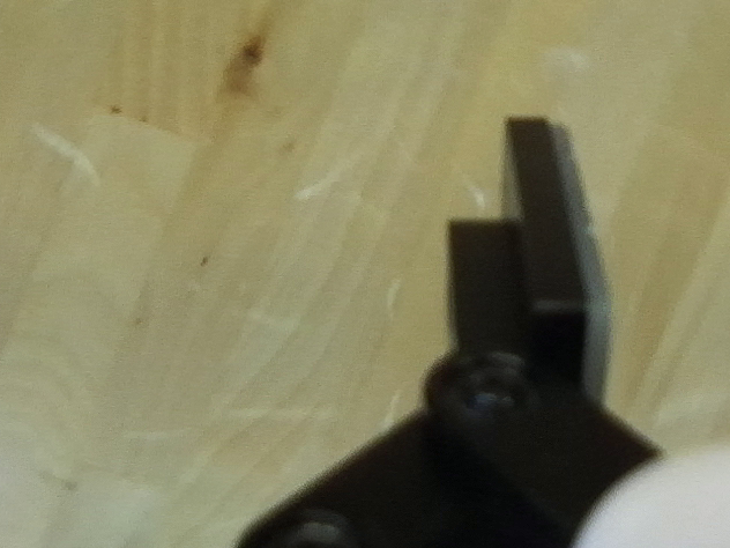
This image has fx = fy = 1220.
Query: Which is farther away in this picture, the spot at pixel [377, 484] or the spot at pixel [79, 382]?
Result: The spot at pixel [79, 382]
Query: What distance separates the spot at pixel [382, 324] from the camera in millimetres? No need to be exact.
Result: ~337 mm
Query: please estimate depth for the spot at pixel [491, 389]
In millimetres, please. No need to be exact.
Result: ~107 mm
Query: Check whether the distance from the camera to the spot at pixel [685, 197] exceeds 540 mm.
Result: No
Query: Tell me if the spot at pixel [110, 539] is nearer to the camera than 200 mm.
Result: No
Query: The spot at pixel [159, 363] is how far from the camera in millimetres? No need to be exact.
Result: ~334 mm
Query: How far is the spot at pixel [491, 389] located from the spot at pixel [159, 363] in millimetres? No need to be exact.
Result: ~237 mm
